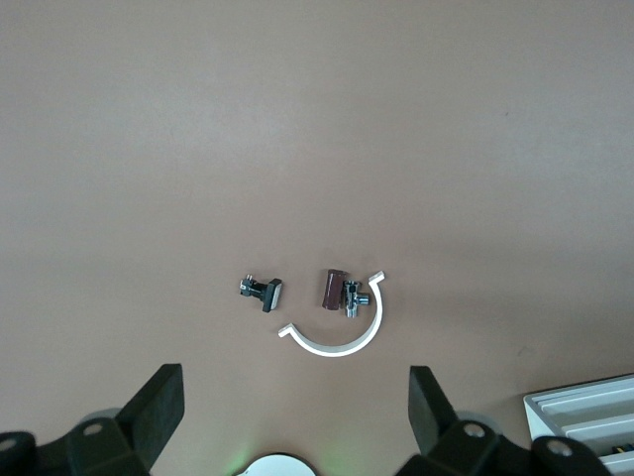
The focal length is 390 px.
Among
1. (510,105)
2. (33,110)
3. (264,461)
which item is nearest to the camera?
(510,105)

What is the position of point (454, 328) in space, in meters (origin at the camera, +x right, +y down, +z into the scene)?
(0.222, 0.143, 0.635)

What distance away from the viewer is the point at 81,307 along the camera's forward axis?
0.666 metres

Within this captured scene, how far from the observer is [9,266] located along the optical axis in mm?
660

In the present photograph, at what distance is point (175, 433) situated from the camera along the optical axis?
701 mm

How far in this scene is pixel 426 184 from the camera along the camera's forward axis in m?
0.596

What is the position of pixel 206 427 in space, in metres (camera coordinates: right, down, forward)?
(-0.207, 0.338, 0.695)

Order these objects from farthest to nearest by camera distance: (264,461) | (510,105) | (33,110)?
(264,461), (33,110), (510,105)

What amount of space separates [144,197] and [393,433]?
0.589 m

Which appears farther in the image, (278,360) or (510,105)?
(278,360)

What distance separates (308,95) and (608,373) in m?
0.668

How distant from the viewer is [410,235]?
611 millimetres

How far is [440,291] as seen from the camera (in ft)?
2.050

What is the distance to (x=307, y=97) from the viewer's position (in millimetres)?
582

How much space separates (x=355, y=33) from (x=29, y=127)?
538 mm

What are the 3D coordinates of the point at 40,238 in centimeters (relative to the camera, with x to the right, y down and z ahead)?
(-47.7, -0.6, 64.8)

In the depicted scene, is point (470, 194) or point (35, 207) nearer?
point (470, 194)

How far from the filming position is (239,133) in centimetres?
59.8

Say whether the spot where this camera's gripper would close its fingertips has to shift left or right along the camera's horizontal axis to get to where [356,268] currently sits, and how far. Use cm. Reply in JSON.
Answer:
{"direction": "right", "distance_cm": 6.9}

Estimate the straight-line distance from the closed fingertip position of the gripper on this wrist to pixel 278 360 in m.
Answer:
0.522

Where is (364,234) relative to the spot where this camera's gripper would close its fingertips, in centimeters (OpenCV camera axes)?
(8.1, -7.5, 45.1)

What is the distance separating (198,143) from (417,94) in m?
0.345

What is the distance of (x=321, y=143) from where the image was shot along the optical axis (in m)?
0.594

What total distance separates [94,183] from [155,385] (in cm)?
60.4

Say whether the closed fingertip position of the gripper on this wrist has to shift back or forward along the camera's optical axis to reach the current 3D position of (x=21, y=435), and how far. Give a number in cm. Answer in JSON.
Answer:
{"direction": "back", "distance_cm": 6.3}

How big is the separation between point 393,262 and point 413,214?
0.082 m
